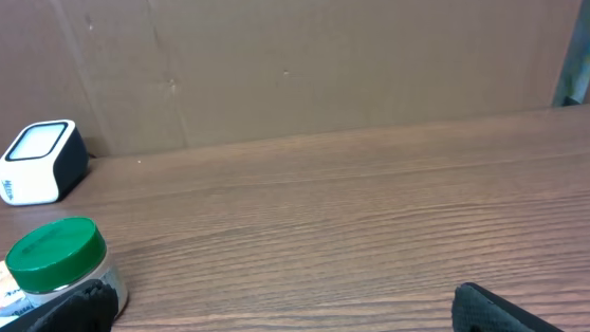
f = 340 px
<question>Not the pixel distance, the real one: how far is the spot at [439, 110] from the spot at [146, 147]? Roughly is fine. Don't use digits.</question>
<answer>Fifty-three centimetres.</answer>
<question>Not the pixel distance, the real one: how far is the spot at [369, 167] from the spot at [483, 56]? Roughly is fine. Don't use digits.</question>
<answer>Twenty-eight centimetres.</answer>
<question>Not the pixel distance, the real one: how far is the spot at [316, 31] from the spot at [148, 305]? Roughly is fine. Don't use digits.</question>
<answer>Forty-four centimetres.</answer>
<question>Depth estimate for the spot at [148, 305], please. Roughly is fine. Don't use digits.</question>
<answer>Thirty-one centimetres.</answer>
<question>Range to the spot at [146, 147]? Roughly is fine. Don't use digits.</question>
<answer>Sixty-three centimetres.</answer>
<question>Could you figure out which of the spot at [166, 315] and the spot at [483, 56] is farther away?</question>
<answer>The spot at [483, 56].</answer>
